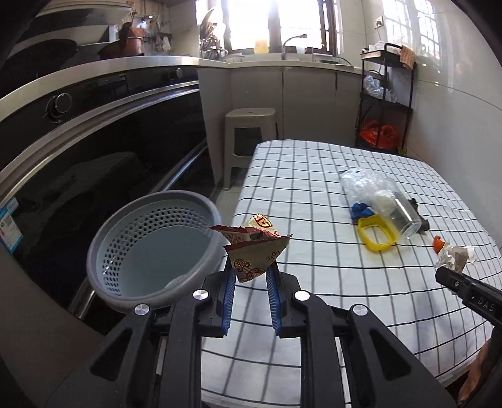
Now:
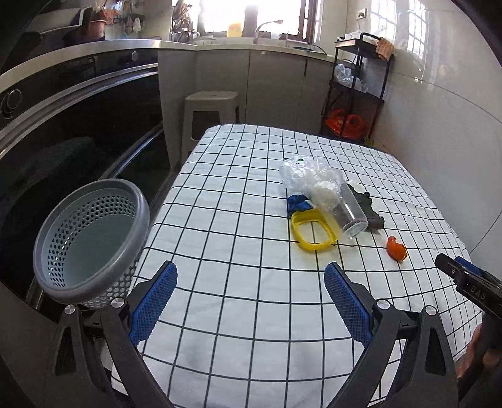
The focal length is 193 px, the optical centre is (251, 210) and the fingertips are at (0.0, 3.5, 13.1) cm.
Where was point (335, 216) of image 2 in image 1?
[393, 220]
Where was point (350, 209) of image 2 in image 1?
[407, 213]
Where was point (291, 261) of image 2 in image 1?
[362, 261]
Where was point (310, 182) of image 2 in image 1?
[371, 192]
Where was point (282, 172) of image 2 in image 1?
[343, 183]
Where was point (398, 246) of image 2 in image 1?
[443, 244]
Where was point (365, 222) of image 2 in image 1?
[419, 224]
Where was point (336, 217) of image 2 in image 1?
[394, 221]
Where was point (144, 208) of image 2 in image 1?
[221, 218]
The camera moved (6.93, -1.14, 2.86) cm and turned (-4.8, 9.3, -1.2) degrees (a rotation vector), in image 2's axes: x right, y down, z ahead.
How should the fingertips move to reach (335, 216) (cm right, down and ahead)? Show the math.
In image 1: (393, 220)
Lens distortion: too large to triangulate
Depth: about 24.9 cm
Right of the camera: about 11.7 cm
Down from the camera: about 0.8 cm
From the fingertips = (right, down, depth) - fingertips = (11.7, 0.8, 24.9) - (0.0, 3.5, 13.1) = (11.7, -2.7, 11.8) cm
Would the fingertips close on that exact spot? no
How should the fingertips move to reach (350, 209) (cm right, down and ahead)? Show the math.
In image 1: (407, 213)
Lens distortion: too large to triangulate
Depth: about 23.4 cm
Right of the camera: about 13.4 cm
Down from the camera: about 0.0 cm
From the fingertips = (right, down, depth) - fingertips = (13.4, 0.0, 23.4) - (0.0, 3.5, 13.1) = (13.4, -3.5, 10.3) cm
Would the fingertips close on that exact spot? no
